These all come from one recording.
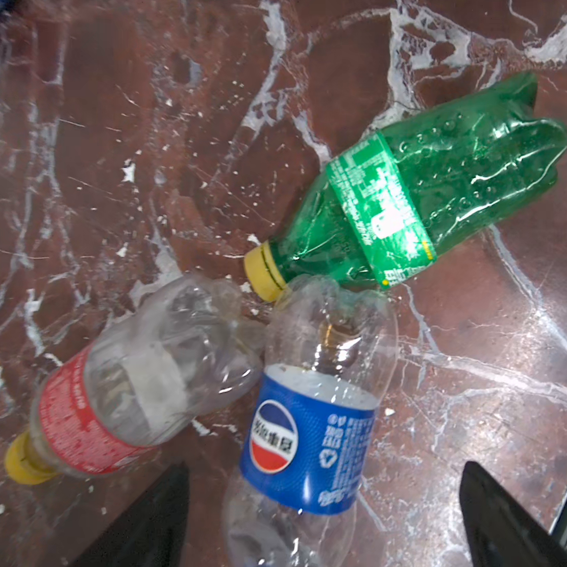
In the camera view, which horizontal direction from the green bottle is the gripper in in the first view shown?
left
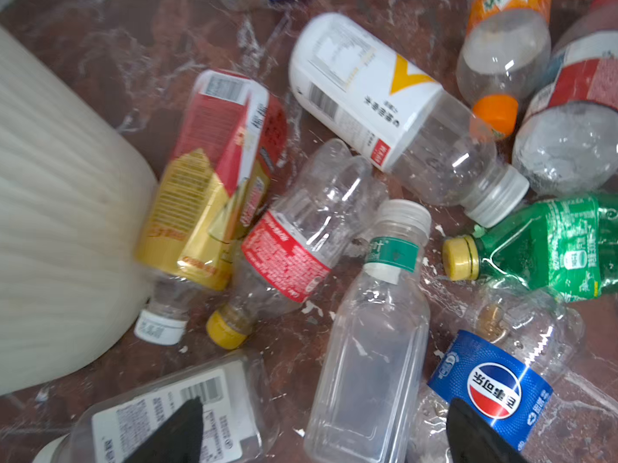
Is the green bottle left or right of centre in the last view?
right
